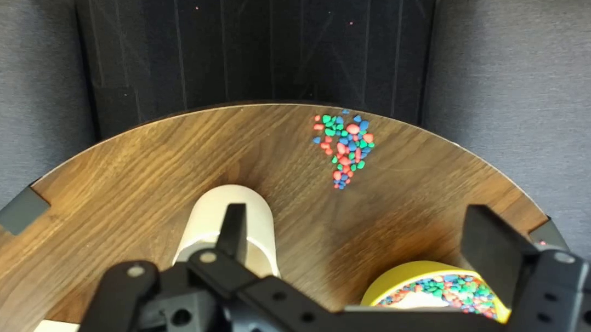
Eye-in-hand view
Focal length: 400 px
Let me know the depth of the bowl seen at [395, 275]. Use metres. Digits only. 0.39
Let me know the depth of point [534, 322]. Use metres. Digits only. 0.08
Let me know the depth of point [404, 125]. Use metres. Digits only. 0.38
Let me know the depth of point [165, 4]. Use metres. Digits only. 1.24
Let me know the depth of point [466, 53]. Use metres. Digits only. 1.07
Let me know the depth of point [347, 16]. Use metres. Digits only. 1.30
